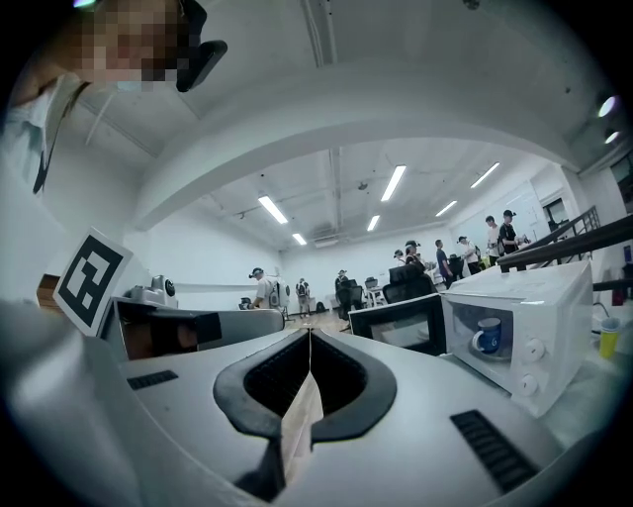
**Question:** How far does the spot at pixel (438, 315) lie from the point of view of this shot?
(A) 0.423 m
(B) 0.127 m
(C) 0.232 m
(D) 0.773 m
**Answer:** A

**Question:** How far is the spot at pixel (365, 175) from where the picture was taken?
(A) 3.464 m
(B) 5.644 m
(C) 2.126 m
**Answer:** A

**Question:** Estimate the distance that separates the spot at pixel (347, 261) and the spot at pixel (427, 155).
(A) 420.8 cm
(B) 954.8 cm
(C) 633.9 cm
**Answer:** A

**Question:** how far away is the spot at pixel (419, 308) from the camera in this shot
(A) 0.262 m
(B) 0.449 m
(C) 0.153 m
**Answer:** B

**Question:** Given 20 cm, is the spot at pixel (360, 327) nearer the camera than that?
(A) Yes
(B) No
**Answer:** B

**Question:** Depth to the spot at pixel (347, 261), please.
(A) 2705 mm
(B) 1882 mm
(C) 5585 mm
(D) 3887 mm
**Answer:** C

